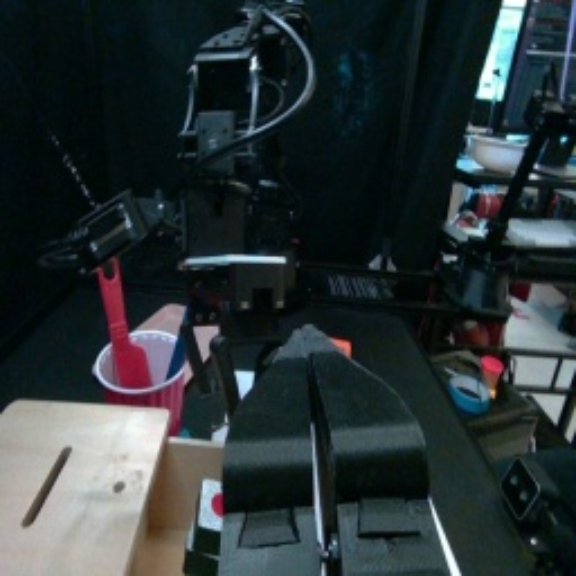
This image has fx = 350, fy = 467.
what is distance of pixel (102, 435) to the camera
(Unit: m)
The depth is 0.313 metres.
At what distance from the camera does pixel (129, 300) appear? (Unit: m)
The camera is 0.771 metres from pixel (129, 300).
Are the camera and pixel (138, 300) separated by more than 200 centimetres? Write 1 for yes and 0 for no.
0
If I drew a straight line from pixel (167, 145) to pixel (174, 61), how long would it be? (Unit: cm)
About 16.0 centimetres apart.
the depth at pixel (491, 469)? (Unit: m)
Roughly 0.533 metres from the viewpoint.
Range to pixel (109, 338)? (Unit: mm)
It's roughly 655 millimetres from the lens.
